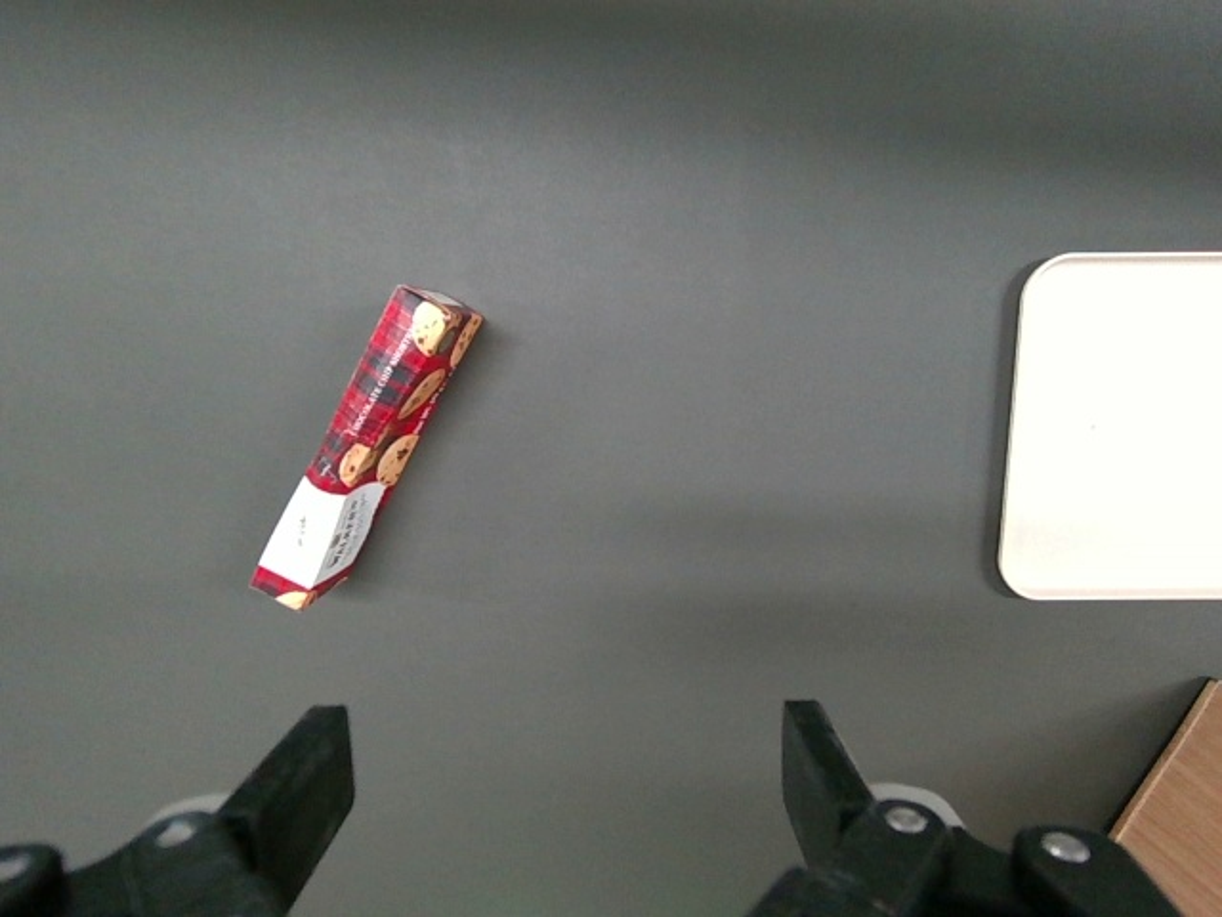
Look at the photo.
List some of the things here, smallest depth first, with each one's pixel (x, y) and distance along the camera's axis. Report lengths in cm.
- red cookie box: [421, 337]; 44.5 cm
- white tray: [1114, 472]; 55.5 cm

